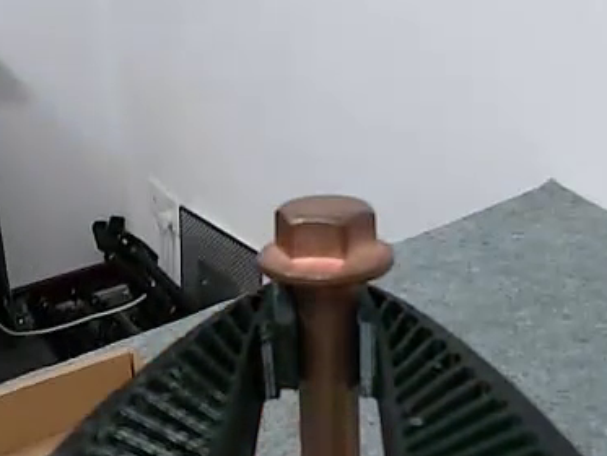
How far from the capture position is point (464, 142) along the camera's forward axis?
868 millimetres

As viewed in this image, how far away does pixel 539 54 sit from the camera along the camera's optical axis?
0.74 meters

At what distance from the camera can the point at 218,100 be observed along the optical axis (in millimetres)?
1380

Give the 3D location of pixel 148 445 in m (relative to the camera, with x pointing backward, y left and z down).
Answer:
(-0.095, 0.019, 0.026)

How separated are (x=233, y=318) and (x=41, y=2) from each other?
1662mm

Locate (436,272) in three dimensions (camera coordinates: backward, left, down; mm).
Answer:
(-697, -126, 42)

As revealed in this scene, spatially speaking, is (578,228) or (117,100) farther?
(117,100)

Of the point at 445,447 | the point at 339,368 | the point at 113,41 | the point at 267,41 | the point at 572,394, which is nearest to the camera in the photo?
the point at 445,447

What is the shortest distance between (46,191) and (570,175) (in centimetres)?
131.3

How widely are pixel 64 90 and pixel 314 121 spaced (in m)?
0.80

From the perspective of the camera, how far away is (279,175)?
1.27 metres

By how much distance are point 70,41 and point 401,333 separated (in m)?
1.68

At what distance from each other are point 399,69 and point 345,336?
2.739 feet

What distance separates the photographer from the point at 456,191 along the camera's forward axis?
0.90 metres

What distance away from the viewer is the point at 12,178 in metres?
1.70

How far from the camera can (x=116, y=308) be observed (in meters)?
1.77

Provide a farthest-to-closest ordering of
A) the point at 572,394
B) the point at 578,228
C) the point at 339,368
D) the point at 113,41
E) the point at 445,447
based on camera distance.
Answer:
the point at 113,41 > the point at 578,228 > the point at 572,394 > the point at 339,368 > the point at 445,447

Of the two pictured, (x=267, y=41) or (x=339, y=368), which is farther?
(x=267, y=41)

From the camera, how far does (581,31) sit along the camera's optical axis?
2.252ft

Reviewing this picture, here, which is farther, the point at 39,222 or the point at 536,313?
the point at 39,222

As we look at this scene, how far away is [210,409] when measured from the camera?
0.10 metres

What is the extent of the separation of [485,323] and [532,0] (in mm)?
335

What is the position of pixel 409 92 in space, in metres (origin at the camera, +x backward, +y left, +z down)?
(-0.924, -0.134, -0.172)
